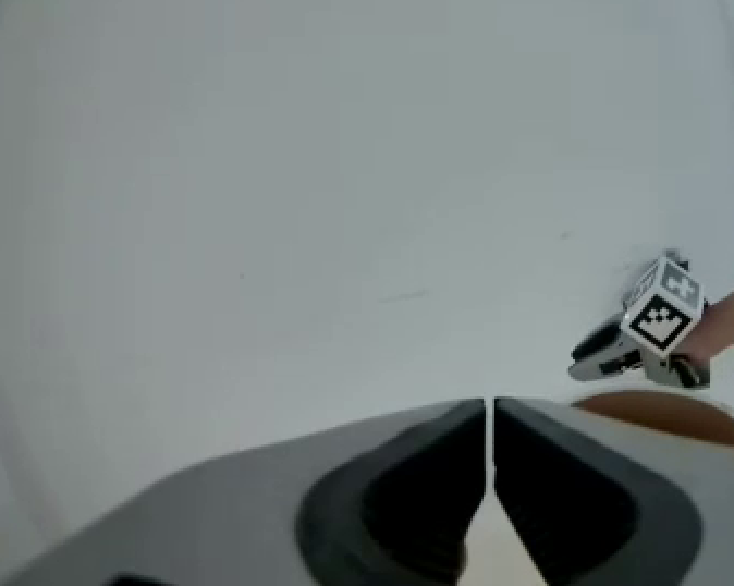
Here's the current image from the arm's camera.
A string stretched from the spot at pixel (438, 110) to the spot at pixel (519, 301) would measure 36.7 centimeters.
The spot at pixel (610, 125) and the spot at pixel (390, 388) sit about 67.7 centimeters from each other.
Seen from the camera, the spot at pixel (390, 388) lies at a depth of 55.0 centimeters.
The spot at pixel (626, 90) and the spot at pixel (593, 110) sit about 12.1 centimeters from each other.
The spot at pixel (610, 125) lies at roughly 48.5 centimeters from the camera.
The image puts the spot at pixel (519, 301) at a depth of 53.3 centimeters.
